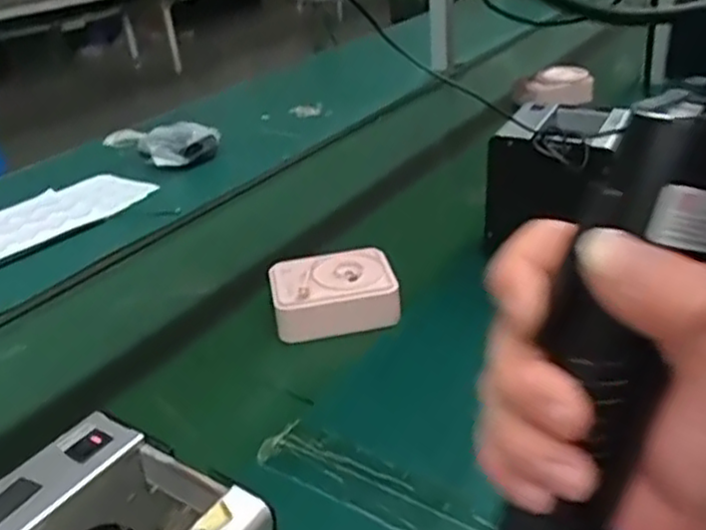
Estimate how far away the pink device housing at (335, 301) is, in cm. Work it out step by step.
Opposite edges: (272, 303), (398, 282)
Actual size: about 13.4 cm
Size in pixels = sqrt((398 - 272)^2 + (303 - 282)^2) = 128 px
Focal length: about 710 px
Distance from the camera = focal length * actual size / size in pixels = 710 * 13.4 / 128 = 74.3 cm
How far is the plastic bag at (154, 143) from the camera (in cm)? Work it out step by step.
Opposite edges: (105, 145), (218, 130)
Actual size: about 19.4 cm
Size in pixels = sqrt((218 - 105)^2 + (145 - 130)^2) = 114 px
Distance from the camera = focal length * actual size / size in pixels = 710 * 19.4 / 114 = 120.8 cm
